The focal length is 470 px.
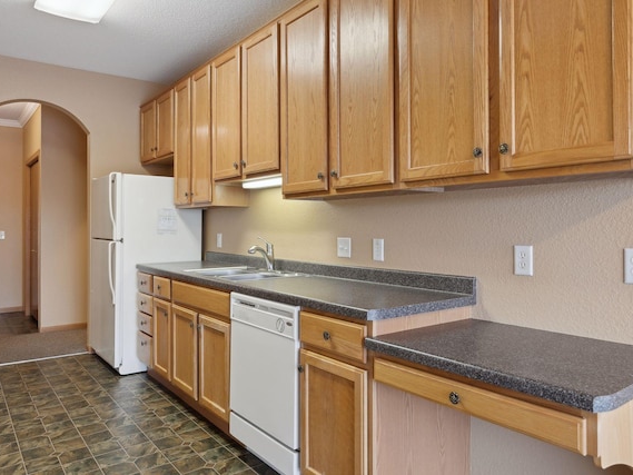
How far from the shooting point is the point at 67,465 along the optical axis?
7.49 ft

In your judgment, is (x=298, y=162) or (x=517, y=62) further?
(x=298, y=162)

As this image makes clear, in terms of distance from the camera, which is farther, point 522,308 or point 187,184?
point 187,184

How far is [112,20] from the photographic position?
319cm

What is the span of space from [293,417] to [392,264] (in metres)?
0.89

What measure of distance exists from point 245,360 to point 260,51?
1.75 meters

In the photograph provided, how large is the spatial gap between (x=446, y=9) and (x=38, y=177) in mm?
5255

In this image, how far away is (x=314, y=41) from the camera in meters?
2.35

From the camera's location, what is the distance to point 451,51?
5.62ft

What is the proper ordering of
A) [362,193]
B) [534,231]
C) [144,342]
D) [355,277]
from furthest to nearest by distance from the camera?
1. [144,342]
2. [355,277]
3. [362,193]
4. [534,231]

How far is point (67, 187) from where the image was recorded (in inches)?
211

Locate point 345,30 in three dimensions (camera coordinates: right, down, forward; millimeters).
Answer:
(133, -954, 2175)

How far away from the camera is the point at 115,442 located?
253 centimetres

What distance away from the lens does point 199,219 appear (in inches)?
160

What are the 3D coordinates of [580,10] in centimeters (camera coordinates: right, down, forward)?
(76, -66, 137)

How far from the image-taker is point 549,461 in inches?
68.8

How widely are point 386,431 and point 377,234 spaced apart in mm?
1063

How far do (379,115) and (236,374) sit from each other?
1457 mm

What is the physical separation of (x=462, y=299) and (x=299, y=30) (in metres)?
1.58

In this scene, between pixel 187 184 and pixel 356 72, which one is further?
pixel 187 184

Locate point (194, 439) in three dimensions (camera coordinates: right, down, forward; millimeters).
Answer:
(-671, 1109, 2577)

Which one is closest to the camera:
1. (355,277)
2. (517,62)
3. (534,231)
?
(517,62)

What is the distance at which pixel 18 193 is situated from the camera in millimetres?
6217
